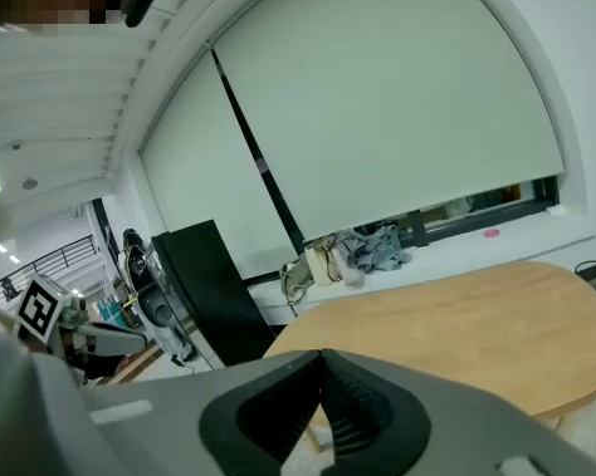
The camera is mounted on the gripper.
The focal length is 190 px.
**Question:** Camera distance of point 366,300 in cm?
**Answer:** 63.4 cm.

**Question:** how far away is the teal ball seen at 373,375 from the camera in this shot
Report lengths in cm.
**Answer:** Not in the image.

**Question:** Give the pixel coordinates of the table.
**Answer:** 470,314

